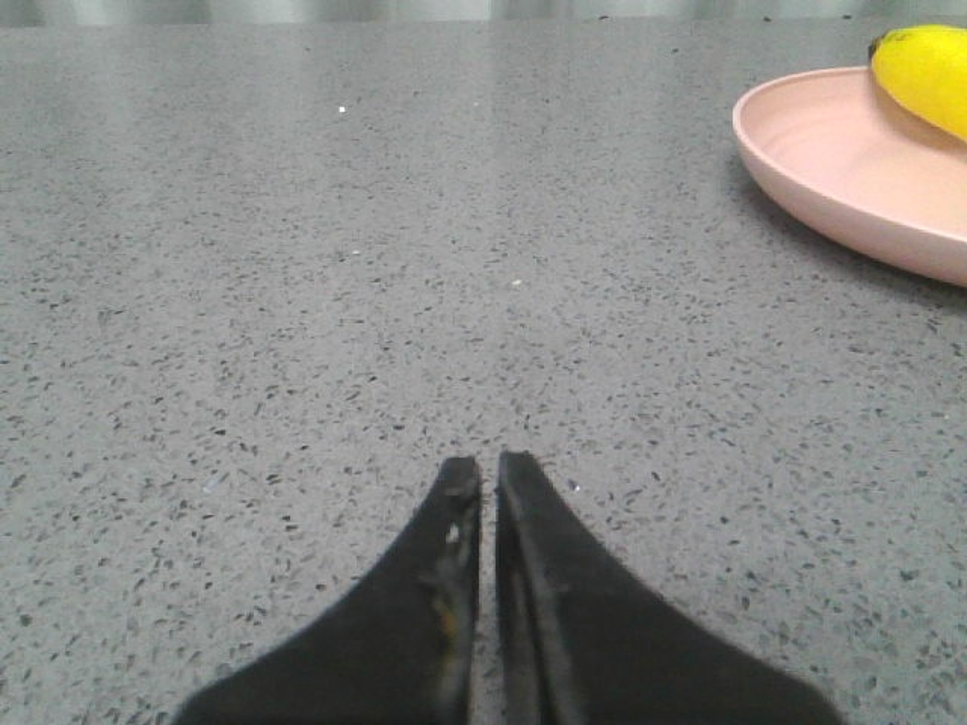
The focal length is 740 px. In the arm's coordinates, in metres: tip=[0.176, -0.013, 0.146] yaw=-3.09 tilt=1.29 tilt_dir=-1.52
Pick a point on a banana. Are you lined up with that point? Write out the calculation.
Banana: at (917, 64)
Going straight down, the gripper lands at: (471, 678)
Error right in the image ≈ 0.193 m
Error up in the image ≈ 0.261 m
Image right, in the arm's axes = (cos(yaw), sin(yaw)) = (cos(-3.09), sin(-3.09)) = (-0.999, -0.052)
Image up, in the arm's axes = (-sin(yaw), cos(yaw)) = (0.052, -0.999)
Move = error right * image right + error up * image up = 0.193 * (-0.999, -0.052) + 0.261 * (0.052, -0.999) = (-0.179, -0.271) m
Target = tip + move = (0.176, -0.013) + (-0.179, -0.271) = (-0.003, -0.284) m
Distance to move = sqrt((-0.179)^2 + (-0.271)^2) = 0.325 m
Lined up (within 0.02 m)? 0.325 >= 0.02, so no
